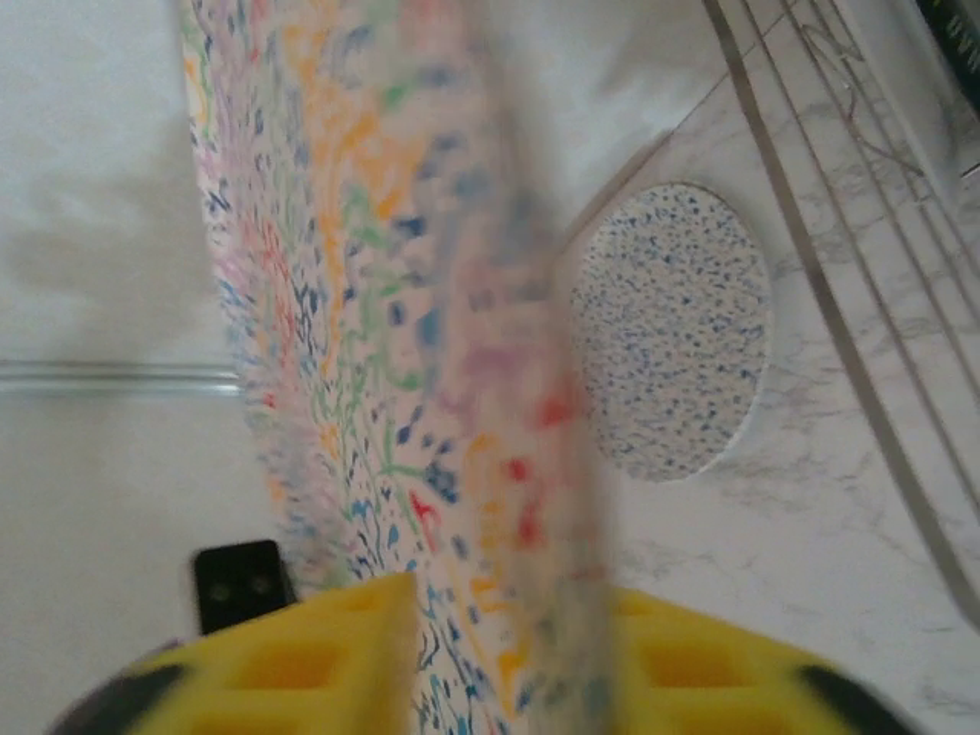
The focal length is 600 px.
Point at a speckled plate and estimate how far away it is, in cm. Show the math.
Pixel: (671, 313)
Edge pixels: (665, 186), (679, 478)
Size in the image = sqrt((679 - 665)**2 + (478 - 186)**2) = 292 px
Physical size ~ 24.3 cm
Distance = focal length * physical size / size in the image = 600 * 24.3 / 292 = 49.9 cm
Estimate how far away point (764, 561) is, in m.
0.43
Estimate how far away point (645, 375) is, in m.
0.53
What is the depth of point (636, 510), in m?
0.56
